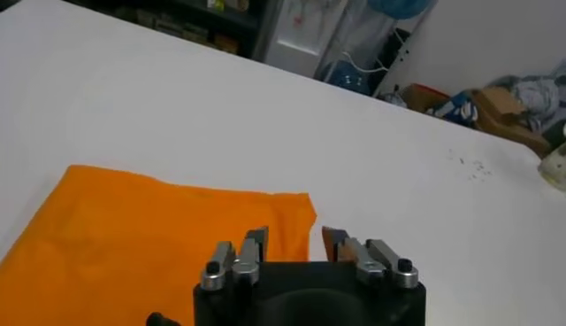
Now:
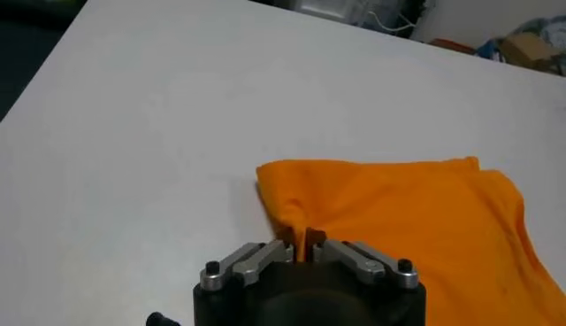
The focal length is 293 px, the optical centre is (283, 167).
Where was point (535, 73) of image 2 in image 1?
[448, 124]
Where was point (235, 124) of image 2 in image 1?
[74, 138]
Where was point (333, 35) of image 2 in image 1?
[236, 70]
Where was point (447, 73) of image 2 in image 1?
[345, 114]
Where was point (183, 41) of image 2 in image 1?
[68, 62]
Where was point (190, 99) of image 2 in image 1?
[40, 113]
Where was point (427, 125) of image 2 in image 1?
[287, 159]
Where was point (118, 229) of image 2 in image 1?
out of view
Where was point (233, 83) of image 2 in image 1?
[97, 103]
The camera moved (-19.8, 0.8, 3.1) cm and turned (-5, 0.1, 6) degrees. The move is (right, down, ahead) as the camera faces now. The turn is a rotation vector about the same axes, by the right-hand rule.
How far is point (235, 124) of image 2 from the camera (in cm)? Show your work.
Match in image 1: (74, 138)
Lens distortion: small
Without the rotation = (74, 138) rotated by (5, -0.1, -6) degrees = (68, 134)
Parallax in x = 68 − 235 = -167 px
Pixels from centre = 68 − 283 = -215 px
Depth = (focal length × move right − pixels from centre × move ahead) ÷ parallax = (293 × (-19.8) − (-215) × 3.1) ÷ (-167) = (-5801.4 − (-666.5)) ÷ (-167) = -5134.9 ÷ (-167) = 30.7 cm
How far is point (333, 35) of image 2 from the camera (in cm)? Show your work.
Match in image 1: (236, 70)
Lens distortion: small
Without the rotation = (236, 70) rotated by (5, -0.1, -6) degrees = (222, 46)
Parallax in x = 222 − 333 = -111 px
Pixels from centre = 222 − 283 = -61 px
Depth = (focal length × move right − pixels from centre × move ahead) ÷ parallax = (293 × (-19.8) − (-61) × 3.1) ÷ (-111) = (-5801.4 − (-189.1)) ÷ (-111) = -5612.3 ÷ (-111) = 50.6 cm
